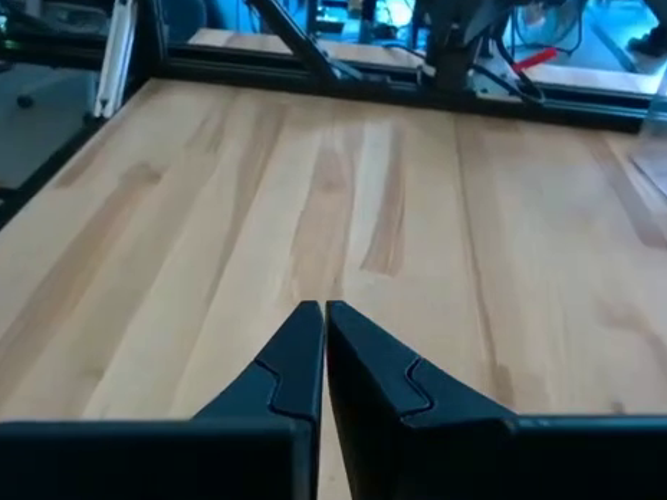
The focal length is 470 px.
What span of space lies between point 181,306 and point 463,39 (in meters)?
0.40

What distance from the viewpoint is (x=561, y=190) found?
0.46 metres

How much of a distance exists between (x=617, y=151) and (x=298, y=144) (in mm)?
340

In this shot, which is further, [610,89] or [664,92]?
[610,89]

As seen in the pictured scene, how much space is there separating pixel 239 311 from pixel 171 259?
0.238 feet

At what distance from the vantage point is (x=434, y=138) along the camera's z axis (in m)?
0.51

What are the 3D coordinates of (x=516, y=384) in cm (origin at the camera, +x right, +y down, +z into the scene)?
(11.0, 8.2, 29.6)

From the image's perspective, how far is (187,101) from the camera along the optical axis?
52.7 cm

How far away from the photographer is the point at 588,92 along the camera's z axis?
583 millimetres

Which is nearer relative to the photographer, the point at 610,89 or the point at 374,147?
the point at 374,147

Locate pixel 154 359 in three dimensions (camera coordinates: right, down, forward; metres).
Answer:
(-0.110, 0.067, 0.277)

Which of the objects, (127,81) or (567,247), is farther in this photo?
(127,81)

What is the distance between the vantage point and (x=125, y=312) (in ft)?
0.99

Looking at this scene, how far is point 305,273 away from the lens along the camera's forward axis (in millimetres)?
345

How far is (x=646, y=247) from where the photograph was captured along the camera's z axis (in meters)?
0.41

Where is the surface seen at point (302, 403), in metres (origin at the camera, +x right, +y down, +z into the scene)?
(-0.004, 0.021, 0.063)

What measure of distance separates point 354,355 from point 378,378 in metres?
0.01

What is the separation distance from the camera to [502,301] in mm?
347

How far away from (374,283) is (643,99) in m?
0.46

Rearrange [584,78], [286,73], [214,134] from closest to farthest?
[214,134]
[286,73]
[584,78]

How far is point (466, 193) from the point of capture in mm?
442

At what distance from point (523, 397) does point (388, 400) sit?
25.6 cm

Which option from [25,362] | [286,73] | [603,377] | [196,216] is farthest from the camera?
[286,73]
